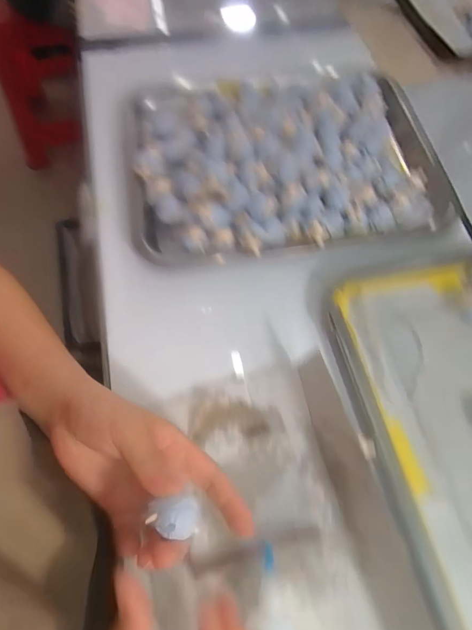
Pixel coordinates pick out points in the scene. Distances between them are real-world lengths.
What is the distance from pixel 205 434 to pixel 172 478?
96mm

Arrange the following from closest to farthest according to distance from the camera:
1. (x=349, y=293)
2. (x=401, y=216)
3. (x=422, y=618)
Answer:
(x=422, y=618)
(x=349, y=293)
(x=401, y=216)

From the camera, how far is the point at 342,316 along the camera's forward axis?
0.366 metres

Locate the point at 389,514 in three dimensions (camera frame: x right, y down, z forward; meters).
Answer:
(0.108, 0.142, 0.286)

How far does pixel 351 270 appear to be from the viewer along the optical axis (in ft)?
1.257

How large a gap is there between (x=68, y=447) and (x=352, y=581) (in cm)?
22.2

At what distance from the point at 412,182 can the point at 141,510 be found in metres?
0.413

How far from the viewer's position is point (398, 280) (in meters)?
0.388

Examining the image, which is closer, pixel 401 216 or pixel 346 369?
pixel 346 369

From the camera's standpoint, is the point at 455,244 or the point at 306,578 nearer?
the point at 306,578

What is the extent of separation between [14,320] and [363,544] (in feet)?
1.066

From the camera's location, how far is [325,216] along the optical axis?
39.8 centimetres

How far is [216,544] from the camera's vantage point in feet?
0.953

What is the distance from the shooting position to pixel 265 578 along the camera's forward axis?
27.8cm

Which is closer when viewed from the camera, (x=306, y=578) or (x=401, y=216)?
(x=306, y=578)

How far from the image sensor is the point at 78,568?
251mm

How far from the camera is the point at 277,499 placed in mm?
310

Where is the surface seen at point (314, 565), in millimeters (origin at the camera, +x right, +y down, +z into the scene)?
(56, 183, 291)

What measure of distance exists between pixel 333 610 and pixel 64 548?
0.627 feet

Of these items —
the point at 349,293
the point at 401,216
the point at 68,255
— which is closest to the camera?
the point at 349,293

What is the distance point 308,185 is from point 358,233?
0.073 m

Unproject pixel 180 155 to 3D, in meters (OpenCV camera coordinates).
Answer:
(-0.061, -0.172, 0.397)

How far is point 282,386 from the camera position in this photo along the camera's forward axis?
0.349m
